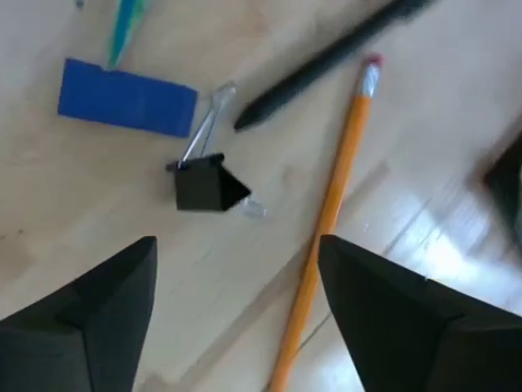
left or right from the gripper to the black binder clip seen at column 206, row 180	left
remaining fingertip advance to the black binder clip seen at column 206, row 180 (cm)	2.7
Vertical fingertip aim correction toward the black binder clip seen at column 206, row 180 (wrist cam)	up
